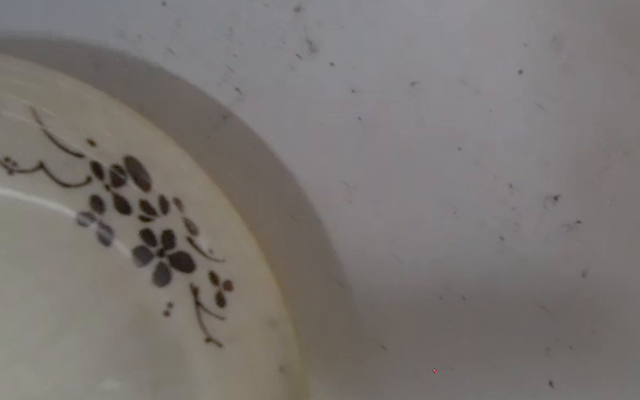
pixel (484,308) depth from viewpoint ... 126 mm
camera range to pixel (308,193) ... 134 mm
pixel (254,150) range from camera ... 137 mm
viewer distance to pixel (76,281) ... 137 mm
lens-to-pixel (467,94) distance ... 133 mm
